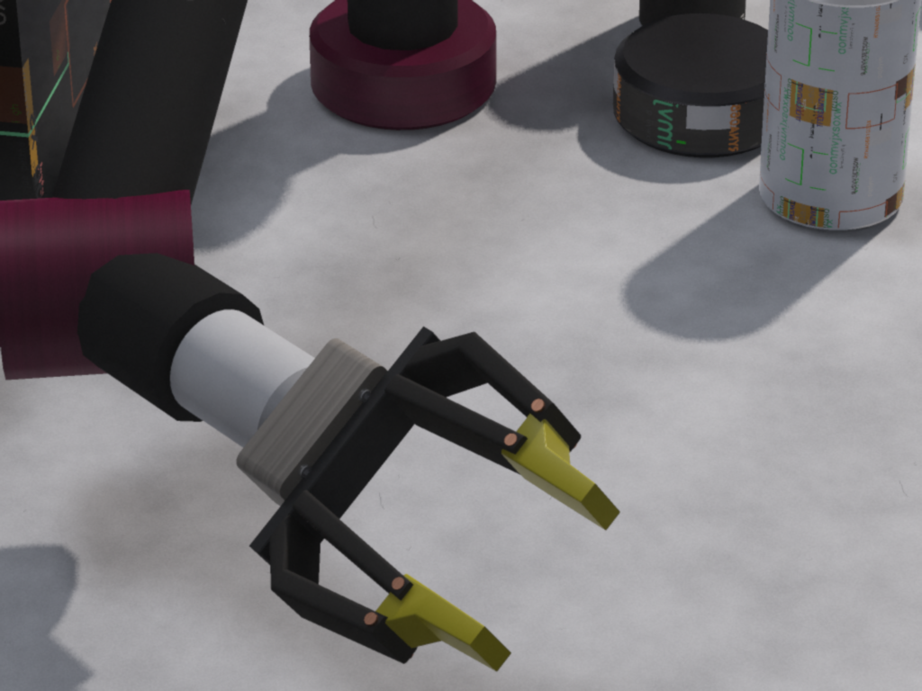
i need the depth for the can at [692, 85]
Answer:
about 1.48 m
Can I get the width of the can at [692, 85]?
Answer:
about 0.07 m
